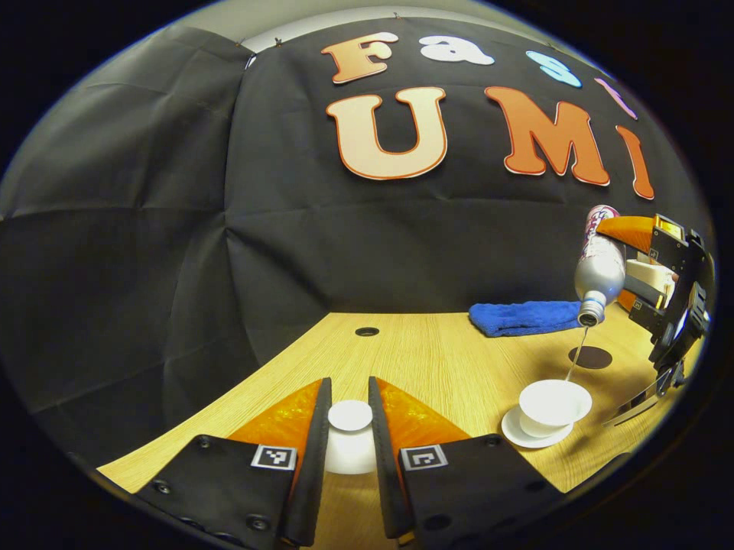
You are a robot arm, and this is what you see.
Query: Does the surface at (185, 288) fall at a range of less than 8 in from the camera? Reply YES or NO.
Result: NO
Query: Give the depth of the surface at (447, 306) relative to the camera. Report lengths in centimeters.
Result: 62.9 cm
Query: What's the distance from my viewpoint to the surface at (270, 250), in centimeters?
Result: 61.4 cm
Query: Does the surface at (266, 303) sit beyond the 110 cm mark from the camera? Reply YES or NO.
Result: NO
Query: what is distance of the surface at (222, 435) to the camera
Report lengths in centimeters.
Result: 16.9 cm
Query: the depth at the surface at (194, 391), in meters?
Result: 0.397 m
